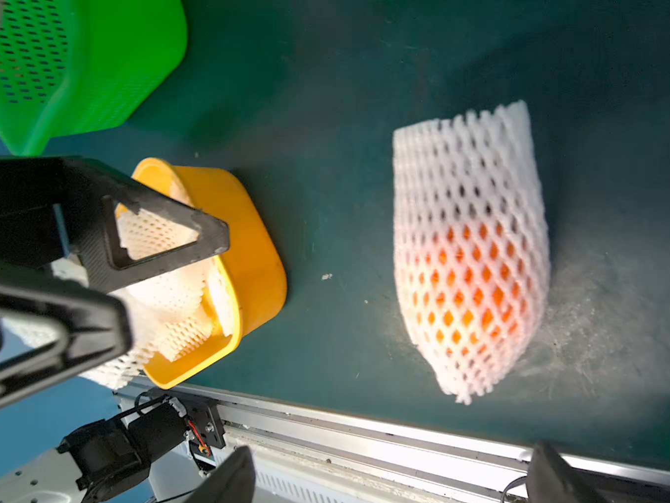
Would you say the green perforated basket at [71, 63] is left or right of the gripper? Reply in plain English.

To line up with the green perforated basket at [71, 63], the gripper must shift left.

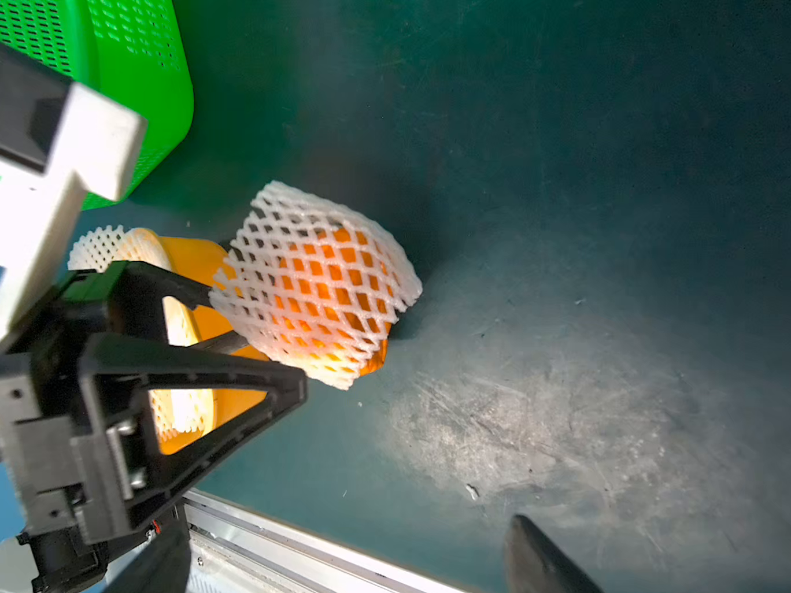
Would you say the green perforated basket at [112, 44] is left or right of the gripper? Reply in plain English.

To line up with the green perforated basket at [112, 44], the gripper must shift left.

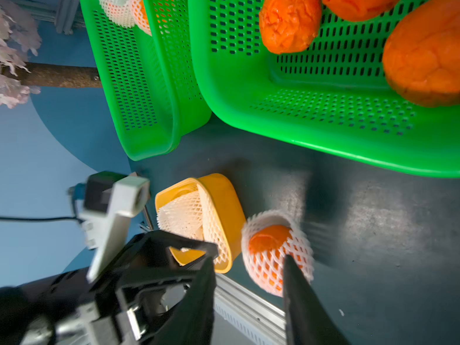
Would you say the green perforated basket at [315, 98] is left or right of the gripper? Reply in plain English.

To line up with the green perforated basket at [315, 98], the gripper must shift right.

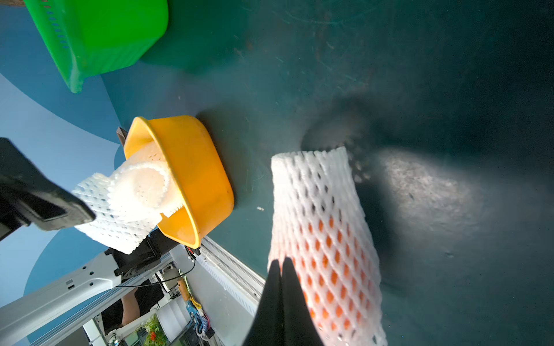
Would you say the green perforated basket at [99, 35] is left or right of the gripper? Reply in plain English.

To line up with the green perforated basket at [99, 35], the gripper must shift left.

